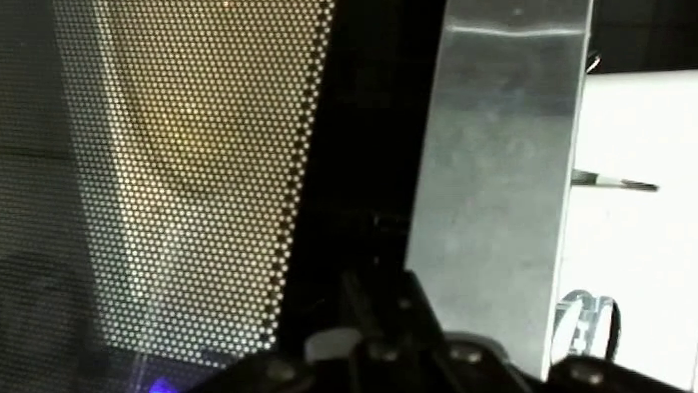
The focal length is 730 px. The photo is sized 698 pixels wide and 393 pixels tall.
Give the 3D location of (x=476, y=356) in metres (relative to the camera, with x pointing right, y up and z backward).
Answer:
(0.022, -0.028, -0.129)

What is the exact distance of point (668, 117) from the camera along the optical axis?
1.444 feet

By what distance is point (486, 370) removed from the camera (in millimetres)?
125

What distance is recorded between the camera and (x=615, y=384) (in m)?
0.122

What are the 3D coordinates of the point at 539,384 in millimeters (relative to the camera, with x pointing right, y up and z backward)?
(33, -33, -132)

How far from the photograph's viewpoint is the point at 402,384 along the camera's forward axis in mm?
117

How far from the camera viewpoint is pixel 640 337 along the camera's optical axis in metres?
0.483

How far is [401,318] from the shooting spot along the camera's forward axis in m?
0.144

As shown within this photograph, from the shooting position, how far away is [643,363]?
1.582ft

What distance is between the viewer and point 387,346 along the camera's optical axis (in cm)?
12.9

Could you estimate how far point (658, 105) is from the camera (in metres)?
0.443

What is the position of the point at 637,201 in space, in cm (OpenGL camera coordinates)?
(17.6, -0.4, -48.1)
